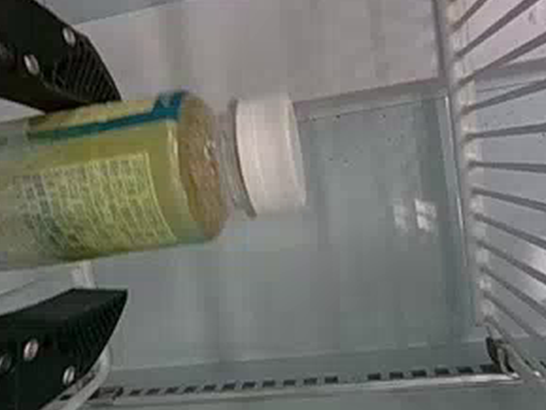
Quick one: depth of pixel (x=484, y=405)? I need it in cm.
About 23.2 cm.
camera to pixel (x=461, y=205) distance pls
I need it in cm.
About 27.1 cm.
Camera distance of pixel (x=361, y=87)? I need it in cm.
About 27.3 cm.
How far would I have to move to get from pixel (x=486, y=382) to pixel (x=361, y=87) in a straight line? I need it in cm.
About 19.9 cm.
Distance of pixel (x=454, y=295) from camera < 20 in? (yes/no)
Yes.
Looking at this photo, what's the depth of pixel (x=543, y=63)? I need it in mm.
About 262 mm.
